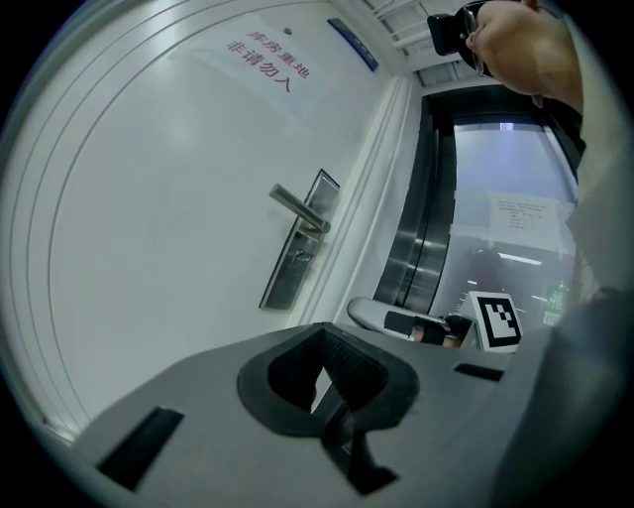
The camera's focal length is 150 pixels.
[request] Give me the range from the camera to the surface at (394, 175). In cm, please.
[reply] 41.8 cm
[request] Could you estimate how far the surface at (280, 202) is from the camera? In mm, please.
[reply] 218 mm
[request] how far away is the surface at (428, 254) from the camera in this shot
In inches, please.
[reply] 20.4 in
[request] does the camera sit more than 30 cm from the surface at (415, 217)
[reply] yes
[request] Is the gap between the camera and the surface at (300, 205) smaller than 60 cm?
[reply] yes
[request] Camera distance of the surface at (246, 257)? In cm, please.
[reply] 25.5 cm
